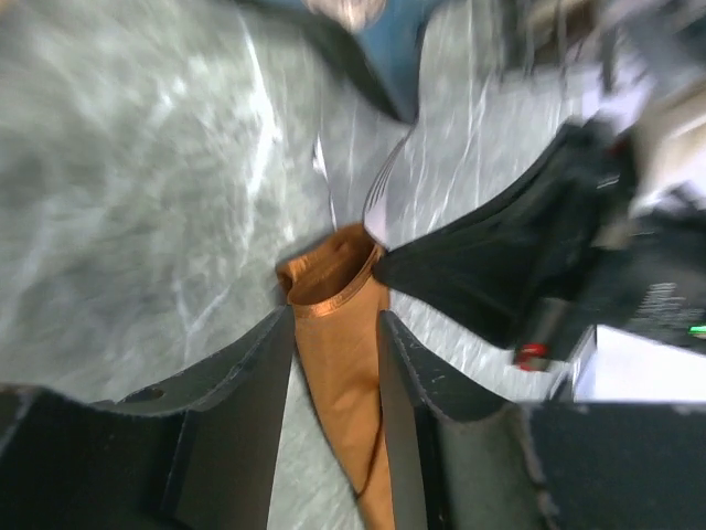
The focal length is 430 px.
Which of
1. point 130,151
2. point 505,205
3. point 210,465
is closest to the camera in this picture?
point 210,465

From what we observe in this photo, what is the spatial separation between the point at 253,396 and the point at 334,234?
0.175 m

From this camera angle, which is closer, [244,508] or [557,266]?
[244,508]

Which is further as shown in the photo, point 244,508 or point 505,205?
point 505,205

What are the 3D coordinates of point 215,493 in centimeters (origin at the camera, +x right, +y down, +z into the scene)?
(-2.1, 3.5, 6.6)

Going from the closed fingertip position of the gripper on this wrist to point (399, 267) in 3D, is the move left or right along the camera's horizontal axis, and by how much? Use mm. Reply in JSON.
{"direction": "right", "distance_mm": 32}

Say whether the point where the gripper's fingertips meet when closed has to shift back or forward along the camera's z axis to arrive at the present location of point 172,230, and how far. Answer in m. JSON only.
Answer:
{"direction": "forward", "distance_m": 0.043}

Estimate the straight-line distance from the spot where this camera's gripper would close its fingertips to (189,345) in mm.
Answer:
90

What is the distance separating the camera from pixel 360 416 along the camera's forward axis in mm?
277

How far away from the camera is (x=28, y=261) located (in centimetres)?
15.3

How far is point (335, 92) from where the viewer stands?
0.861 feet

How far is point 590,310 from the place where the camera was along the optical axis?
168mm

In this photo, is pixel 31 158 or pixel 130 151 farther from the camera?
pixel 130 151

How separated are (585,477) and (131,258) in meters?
0.186

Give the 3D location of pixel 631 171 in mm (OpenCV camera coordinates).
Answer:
(101, -35, 155)

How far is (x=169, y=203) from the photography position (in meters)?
0.191

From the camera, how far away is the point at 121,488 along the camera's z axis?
0.148ft

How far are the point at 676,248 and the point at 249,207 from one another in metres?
0.186

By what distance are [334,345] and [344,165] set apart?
112 millimetres

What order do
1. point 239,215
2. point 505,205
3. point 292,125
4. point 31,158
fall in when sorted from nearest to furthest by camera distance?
point 31,158
point 505,205
point 239,215
point 292,125

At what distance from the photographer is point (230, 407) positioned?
72 mm

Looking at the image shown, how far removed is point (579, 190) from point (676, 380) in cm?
85.3

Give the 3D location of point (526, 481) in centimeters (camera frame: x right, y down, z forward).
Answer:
(1.2, 1.5, 3.0)

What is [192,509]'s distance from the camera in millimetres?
63

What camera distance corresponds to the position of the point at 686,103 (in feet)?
0.438

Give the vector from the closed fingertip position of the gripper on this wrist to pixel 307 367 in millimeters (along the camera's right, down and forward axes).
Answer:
(-19, 38, 94)

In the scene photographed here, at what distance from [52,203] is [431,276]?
168 mm
